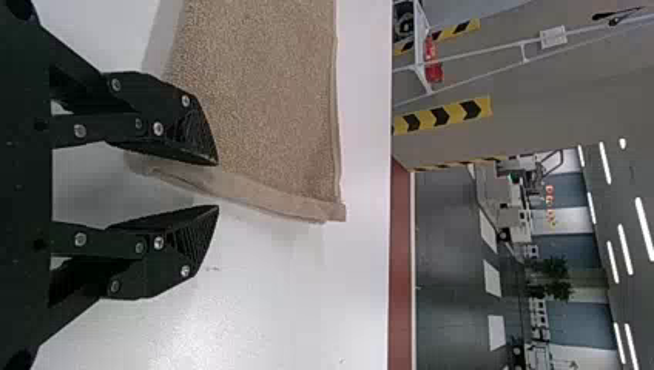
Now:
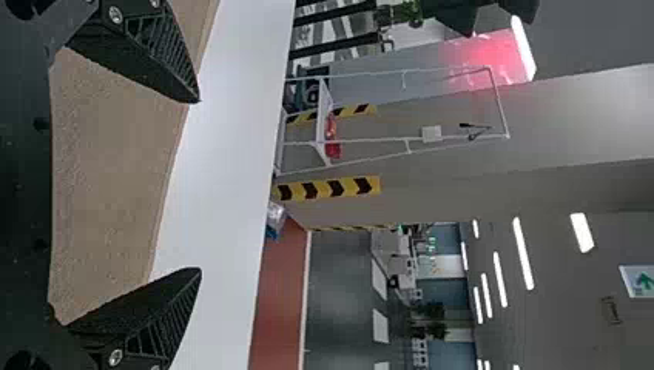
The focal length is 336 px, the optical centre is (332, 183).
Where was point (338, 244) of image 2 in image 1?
[442, 189]
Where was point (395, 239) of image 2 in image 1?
[505, 187]
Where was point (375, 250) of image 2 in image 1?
[482, 200]
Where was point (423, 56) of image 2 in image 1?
out of view
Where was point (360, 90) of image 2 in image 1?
[459, 6]
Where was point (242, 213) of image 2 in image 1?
[370, 34]
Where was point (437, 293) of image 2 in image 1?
[557, 250]
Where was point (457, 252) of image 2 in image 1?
[582, 203]
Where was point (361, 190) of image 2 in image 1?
[469, 114]
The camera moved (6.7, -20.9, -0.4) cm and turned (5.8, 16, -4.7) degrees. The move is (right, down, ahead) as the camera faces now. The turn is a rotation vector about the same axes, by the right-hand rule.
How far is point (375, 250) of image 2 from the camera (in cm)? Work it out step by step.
Same point in image 1: (482, 200)
Lens distortion: small
Without the rotation = (482, 200) rotated by (-5.8, -16, 4.7) degrees = (378, 240)
Shift in y = 240 - 250 = -10 px
Pixels from centre = 240 - 183 = 57 px
Depth = (focal length * move down - pixels from centre * move ahead) / shift = (336 * (-20.9) - 57 * (-0.4)) / (-10) = (-7022.4 - (-22.8)) / (-10) = -6999.6 / (-10) = 700.0 cm
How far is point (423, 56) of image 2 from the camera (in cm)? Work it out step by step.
Same point in image 1: out of view, so can't triangulate
Depth ~ 264.9 cm
